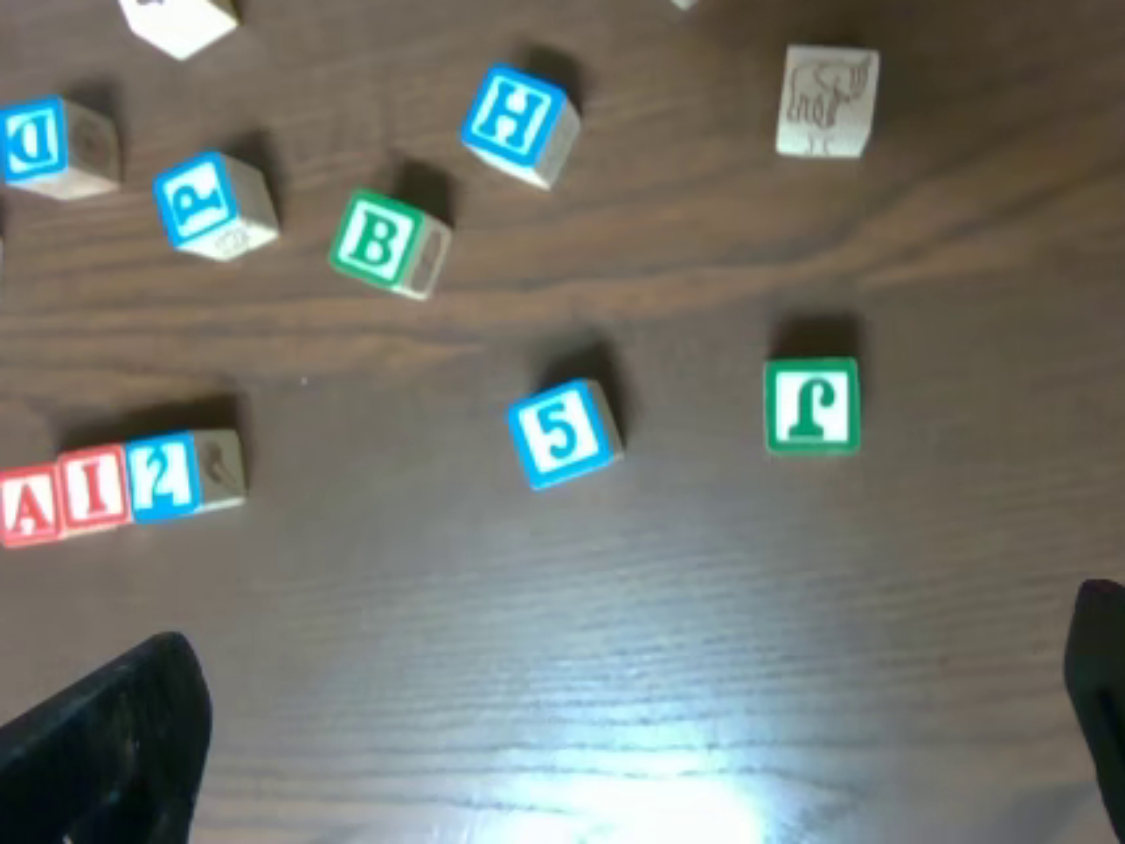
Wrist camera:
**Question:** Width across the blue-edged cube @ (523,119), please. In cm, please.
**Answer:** About 3.7 cm, judging by the image.

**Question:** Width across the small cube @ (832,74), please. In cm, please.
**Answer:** About 3.0 cm, judging by the image.

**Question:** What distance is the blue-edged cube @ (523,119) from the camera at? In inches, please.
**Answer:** Roughly 11.8 in from the viewpoint.

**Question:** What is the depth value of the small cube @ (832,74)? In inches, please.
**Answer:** About 11.1 in from the camera.

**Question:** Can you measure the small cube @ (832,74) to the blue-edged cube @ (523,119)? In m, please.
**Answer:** It's about 0.106 m.

